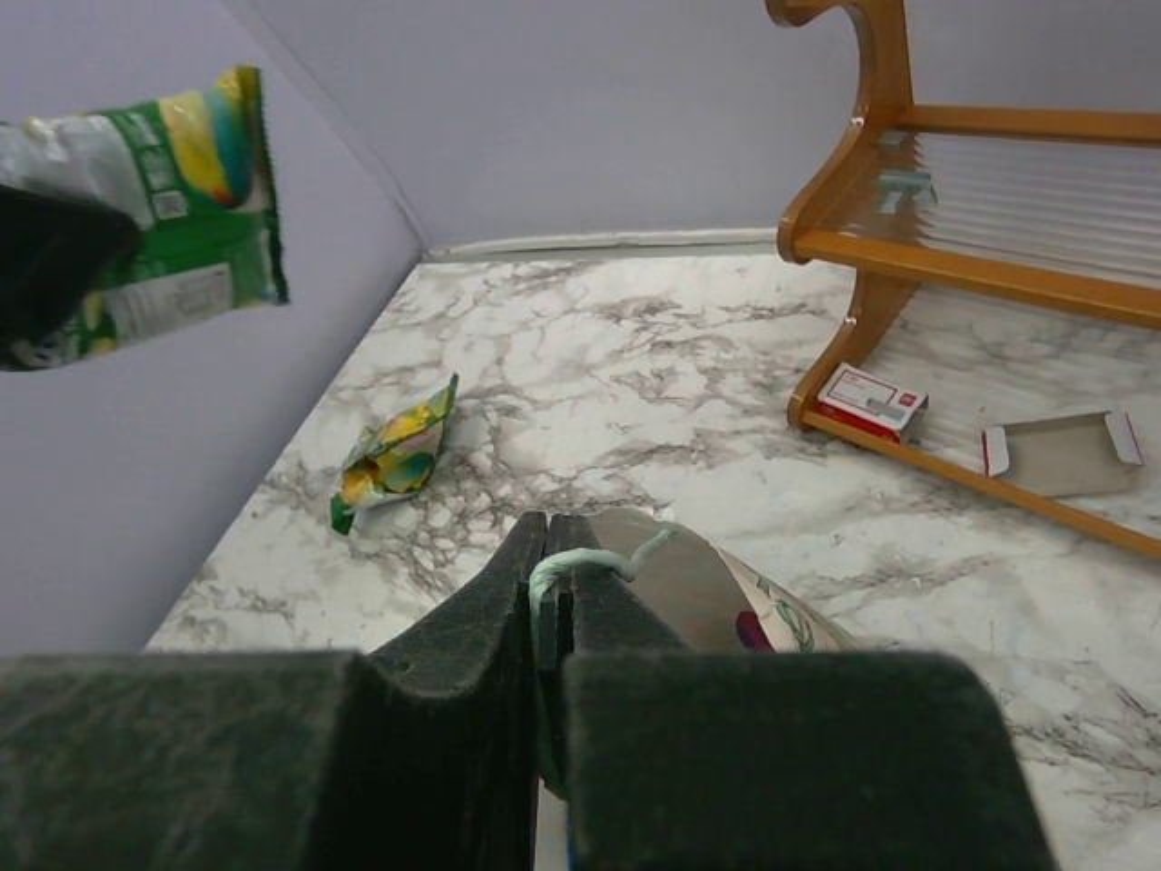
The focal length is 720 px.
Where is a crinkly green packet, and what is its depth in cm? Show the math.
Pixel: (178, 162)
Edges: (104, 110), (157, 335)
Size in the image = √((157 - 104)² + (335 - 110)²) = 231 px
Physical size ≈ 11.0 cm
Depth = focal length · physical size / size in the image = 720 · 11.0 / 231 = 34.3 cm
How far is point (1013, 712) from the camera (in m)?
0.39
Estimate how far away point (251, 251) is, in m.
0.40
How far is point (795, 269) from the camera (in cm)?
66.3
